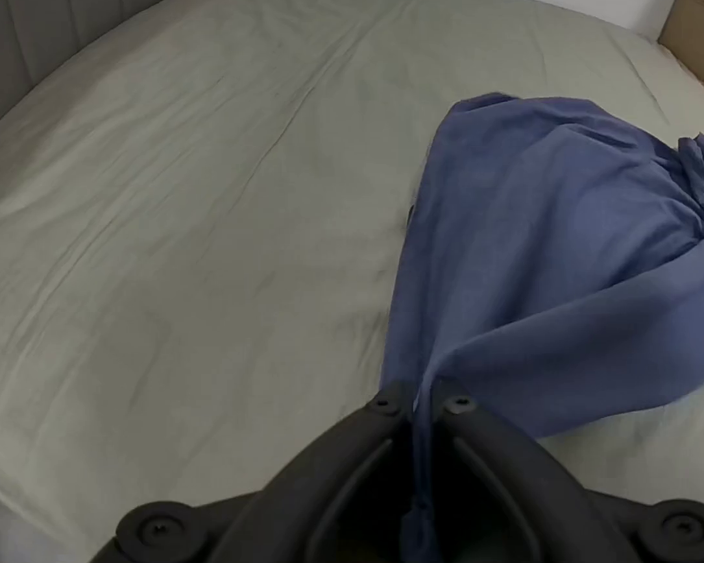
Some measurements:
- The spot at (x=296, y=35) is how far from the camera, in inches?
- 18.8 in.
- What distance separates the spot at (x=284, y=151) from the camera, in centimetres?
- 31.8 cm.
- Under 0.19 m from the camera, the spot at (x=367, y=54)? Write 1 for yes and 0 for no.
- 0
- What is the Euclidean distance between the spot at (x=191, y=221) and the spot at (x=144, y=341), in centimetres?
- 10.2 cm.
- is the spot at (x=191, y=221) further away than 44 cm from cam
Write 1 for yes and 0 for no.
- 0
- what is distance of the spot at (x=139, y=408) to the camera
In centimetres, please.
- 19.9 cm.
